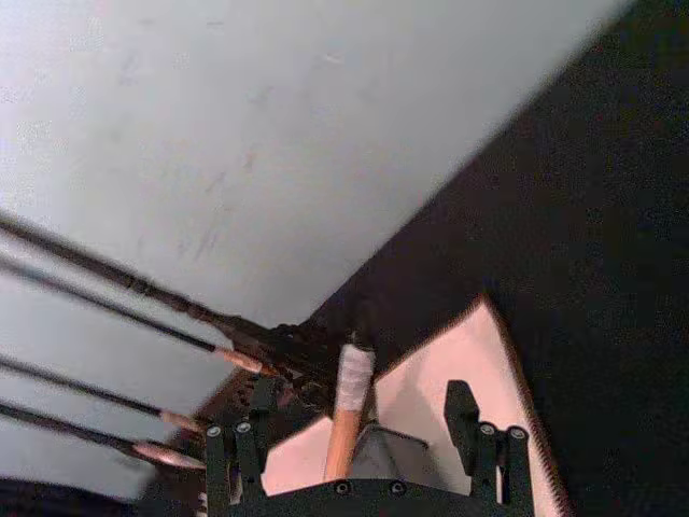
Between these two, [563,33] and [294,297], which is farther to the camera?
[294,297]

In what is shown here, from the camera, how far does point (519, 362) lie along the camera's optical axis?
250 millimetres

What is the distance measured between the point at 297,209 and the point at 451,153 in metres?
0.16

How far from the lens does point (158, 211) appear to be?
1.445ft

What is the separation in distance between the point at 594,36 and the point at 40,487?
1.23 m

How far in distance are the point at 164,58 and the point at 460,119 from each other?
9.97 inches

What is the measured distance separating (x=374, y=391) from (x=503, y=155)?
0.22 metres

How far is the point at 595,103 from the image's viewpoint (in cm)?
28.2

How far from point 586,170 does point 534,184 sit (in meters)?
0.04

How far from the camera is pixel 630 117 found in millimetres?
254

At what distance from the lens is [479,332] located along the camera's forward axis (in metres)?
0.28

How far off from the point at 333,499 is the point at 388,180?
13.76 inches

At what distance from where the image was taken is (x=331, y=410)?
1.050ft

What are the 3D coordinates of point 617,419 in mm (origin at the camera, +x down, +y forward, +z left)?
(74, 193, -127)

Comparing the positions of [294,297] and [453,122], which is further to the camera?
[294,297]

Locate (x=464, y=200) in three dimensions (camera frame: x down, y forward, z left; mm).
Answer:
(-51, 370, -107)

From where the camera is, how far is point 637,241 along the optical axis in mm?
220

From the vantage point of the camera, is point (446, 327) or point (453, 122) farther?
point (453, 122)

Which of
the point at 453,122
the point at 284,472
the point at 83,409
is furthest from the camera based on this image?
the point at 83,409

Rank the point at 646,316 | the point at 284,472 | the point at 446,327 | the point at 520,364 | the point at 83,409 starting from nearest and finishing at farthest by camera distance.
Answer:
the point at 646,316, the point at 520,364, the point at 446,327, the point at 284,472, the point at 83,409

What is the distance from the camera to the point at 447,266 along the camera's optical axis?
35.1 cm

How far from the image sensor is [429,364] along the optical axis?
315mm

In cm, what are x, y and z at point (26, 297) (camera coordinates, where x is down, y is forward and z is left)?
(4.9, 53.2, 40.0)
